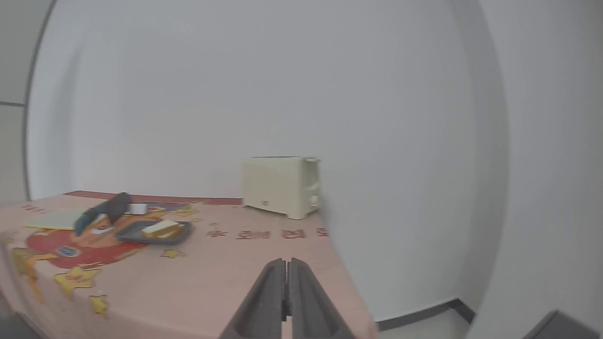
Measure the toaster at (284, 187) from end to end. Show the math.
Actual span: about 24.3 cm
Edge pixels: (241, 187), (319, 187)
Apparent span = 319 - 241 = 78 px
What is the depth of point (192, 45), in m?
0.71
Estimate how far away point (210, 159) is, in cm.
73.4
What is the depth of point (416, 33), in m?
0.71
